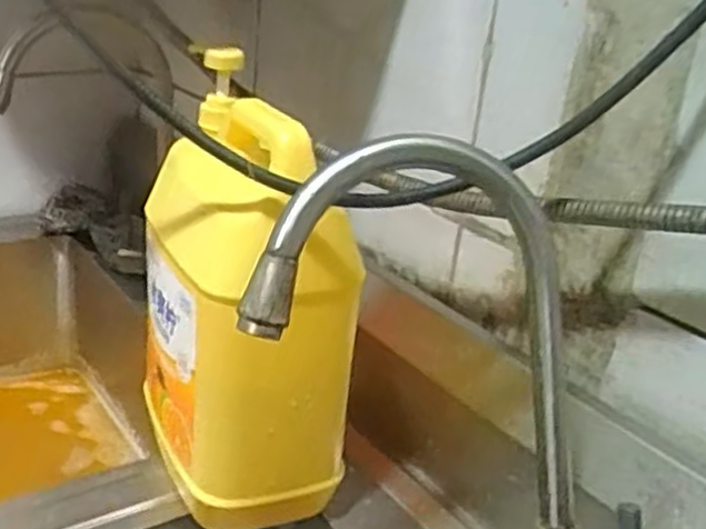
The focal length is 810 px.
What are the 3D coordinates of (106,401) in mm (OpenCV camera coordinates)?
(-338, 188, 1078)

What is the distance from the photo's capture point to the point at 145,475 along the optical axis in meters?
0.640

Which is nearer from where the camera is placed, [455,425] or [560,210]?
[560,210]

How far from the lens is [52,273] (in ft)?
3.637

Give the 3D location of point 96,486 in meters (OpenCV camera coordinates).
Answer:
(-0.203, 0.176, 0.624)

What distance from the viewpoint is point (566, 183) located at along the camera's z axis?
1.902ft

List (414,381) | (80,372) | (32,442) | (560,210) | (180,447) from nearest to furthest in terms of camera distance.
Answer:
(560,210)
(180,447)
(414,381)
(32,442)
(80,372)

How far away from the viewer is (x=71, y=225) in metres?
1.024

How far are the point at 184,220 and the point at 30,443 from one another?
60.3cm

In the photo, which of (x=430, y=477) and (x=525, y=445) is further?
(x=430, y=477)

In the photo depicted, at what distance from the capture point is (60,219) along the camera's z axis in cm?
102.4

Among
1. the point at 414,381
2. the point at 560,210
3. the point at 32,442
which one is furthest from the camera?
the point at 32,442

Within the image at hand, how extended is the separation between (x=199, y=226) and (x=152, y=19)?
357mm

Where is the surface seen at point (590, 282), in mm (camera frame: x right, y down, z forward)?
(162, 12, 584)

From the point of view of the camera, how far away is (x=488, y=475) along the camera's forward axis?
60.4 centimetres

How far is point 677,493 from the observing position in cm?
49.0

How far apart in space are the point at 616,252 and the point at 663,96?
106 mm

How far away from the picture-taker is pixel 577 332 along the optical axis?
591 mm

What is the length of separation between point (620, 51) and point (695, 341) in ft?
0.614

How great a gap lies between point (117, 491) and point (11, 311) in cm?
58.3

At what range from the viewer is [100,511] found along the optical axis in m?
0.607

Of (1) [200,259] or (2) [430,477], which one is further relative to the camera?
(2) [430,477]

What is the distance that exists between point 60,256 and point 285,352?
2.262 ft
